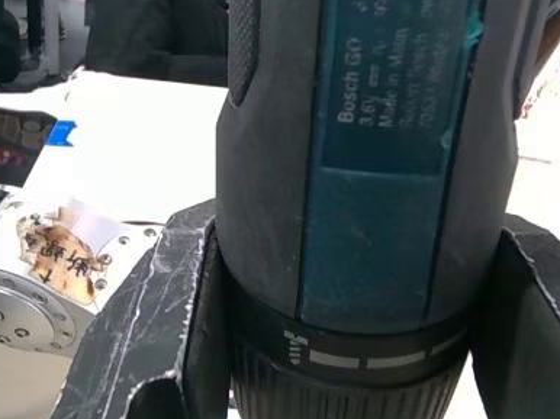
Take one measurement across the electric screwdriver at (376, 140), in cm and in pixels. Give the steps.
Physical size ~ 3.4 cm
Edges: (217, 133), (515, 147)
Size in pixels = sqrt((515 - 217)**2 + (147 - 133)**2) = 298 px
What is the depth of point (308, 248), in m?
0.064
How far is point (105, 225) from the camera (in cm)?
25.3
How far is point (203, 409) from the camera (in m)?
0.061
